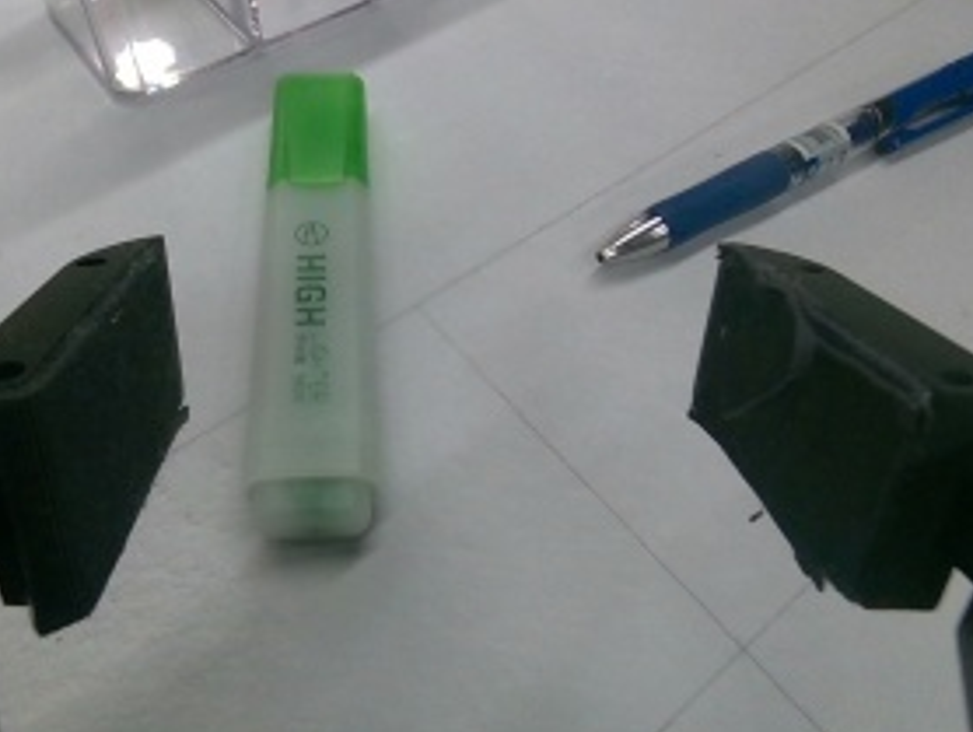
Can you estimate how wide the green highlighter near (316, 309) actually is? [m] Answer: Probably around 0.023 meters.
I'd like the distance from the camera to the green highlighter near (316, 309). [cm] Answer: It's 15.3 centimeters away.
